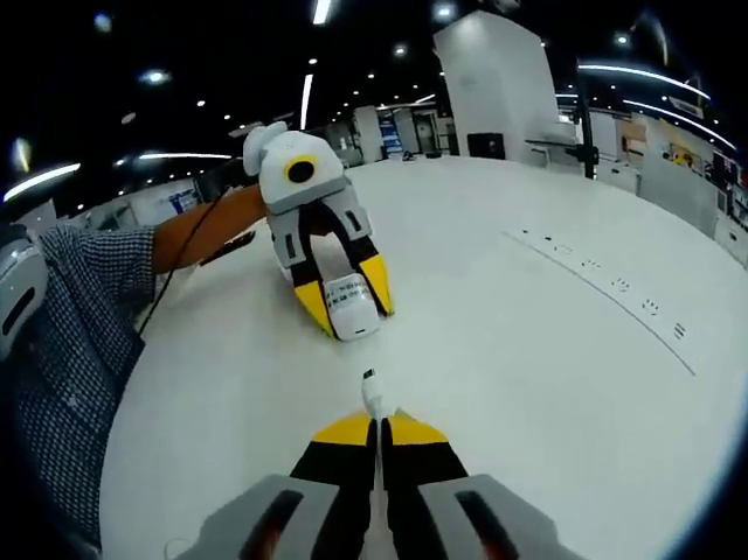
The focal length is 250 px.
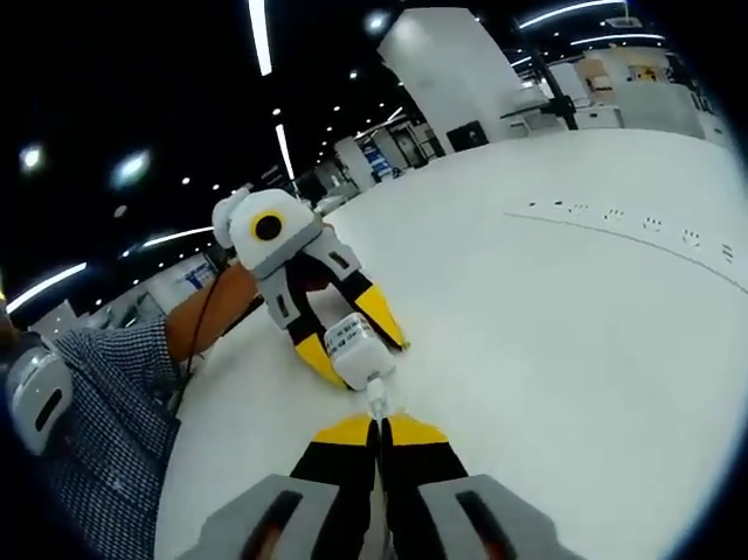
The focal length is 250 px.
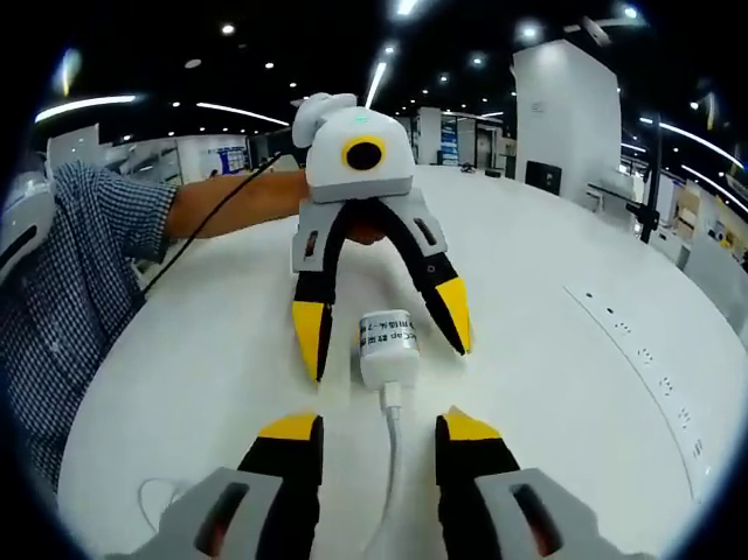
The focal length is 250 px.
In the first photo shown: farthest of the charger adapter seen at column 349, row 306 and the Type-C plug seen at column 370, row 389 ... The charger adapter.
